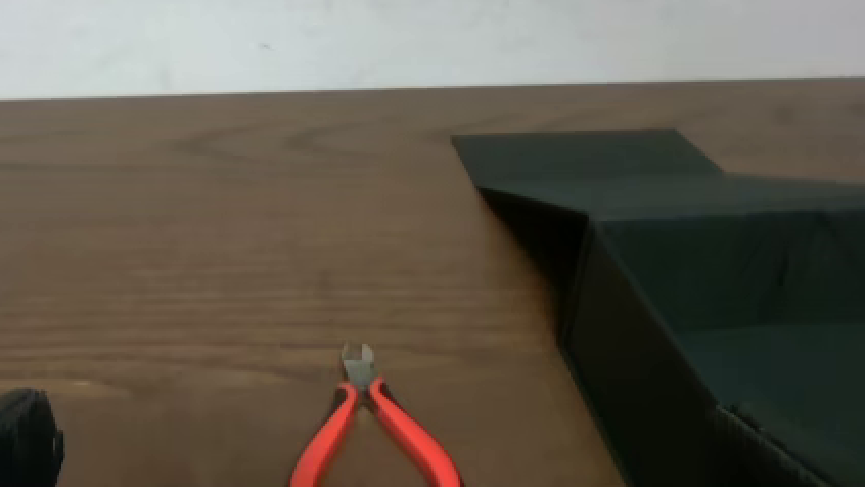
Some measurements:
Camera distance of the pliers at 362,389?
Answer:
12.4 inches
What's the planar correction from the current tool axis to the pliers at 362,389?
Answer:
left by 0.3 inches, down by 5.8 inches
